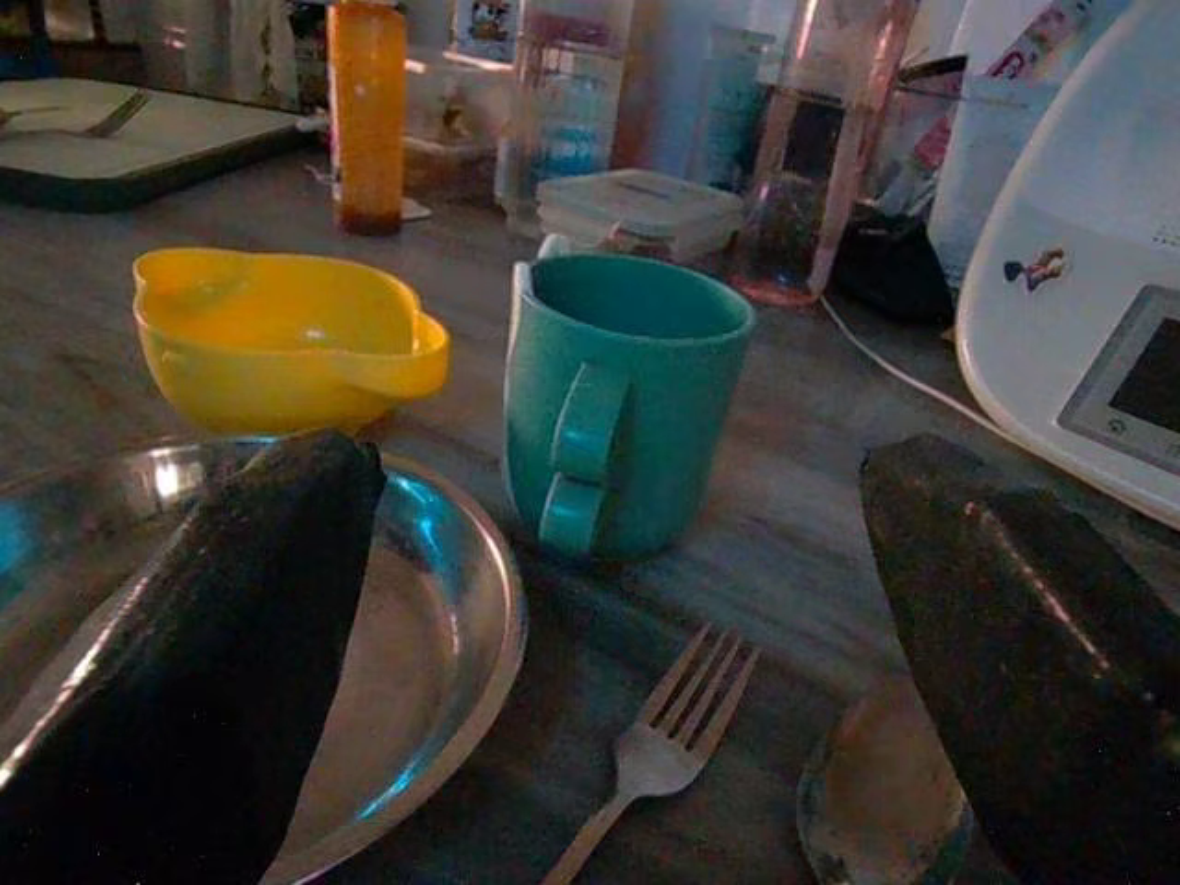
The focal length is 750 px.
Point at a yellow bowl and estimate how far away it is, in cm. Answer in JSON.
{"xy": [218, 323], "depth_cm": 31.2}
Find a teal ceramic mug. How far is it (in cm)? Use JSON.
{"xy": [624, 345], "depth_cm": 20.6}
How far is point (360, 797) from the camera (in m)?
0.166
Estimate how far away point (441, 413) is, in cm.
32.4
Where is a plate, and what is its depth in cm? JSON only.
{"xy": [436, 646], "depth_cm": 20.5}
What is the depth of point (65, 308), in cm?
37.1
